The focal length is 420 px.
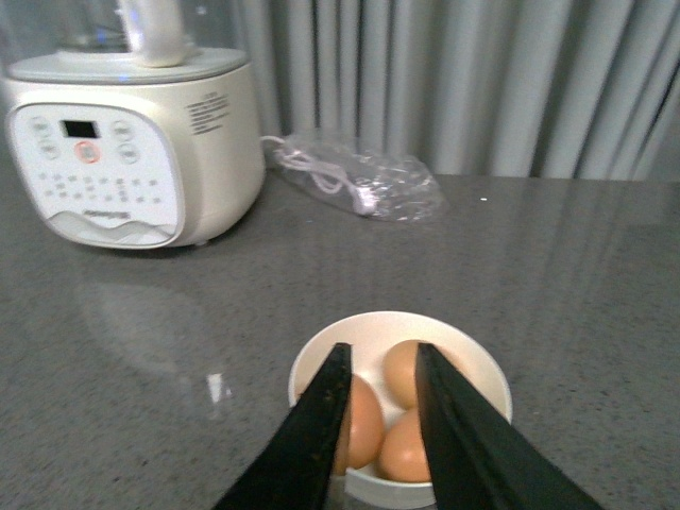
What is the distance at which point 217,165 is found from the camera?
39.8 cm

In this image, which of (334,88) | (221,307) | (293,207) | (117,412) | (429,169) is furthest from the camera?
(429,169)

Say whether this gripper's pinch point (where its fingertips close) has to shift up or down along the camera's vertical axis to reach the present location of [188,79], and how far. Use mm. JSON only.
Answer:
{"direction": "up", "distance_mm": 175}

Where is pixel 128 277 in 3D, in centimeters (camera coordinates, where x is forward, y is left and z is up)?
(40.2, 20.3, -1.7)

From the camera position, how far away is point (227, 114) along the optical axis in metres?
0.398

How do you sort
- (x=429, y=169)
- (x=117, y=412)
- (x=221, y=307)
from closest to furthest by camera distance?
(x=117, y=412)
(x=221, y=307)
(x=429, y=169)

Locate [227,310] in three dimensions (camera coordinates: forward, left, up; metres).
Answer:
(0.361, 0.096, -0.043)

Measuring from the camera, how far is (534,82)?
0.561 m

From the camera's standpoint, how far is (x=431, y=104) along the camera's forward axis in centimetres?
61.1

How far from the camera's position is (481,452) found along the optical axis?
6.6 centimetres

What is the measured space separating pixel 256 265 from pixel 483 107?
40.9 centimetres

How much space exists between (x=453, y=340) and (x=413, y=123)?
0.430 meters

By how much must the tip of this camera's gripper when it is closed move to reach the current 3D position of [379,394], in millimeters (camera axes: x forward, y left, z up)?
(177, -18, -66)

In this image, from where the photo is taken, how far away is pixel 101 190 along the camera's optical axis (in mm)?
374

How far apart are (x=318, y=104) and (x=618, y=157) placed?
0.446 metres

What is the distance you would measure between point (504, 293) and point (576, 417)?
0.442 ft

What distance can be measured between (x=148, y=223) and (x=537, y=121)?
52.6 cm

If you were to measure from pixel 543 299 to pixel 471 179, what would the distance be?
298 millimetres

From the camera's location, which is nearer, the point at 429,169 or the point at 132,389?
the point at 132,389

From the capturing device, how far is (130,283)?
0.395 metres

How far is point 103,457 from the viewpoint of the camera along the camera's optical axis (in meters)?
0.245

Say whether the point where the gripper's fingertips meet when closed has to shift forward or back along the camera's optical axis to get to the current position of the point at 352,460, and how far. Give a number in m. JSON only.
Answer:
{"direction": "forward", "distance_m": 0.110}

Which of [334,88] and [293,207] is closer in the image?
[293,207]

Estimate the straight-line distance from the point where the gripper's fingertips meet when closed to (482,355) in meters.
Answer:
0.171

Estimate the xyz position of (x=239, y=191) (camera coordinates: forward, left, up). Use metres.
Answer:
(0.442, 0.106, 0.072)

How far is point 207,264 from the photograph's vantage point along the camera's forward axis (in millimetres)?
423

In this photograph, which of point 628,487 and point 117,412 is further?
point 117,412
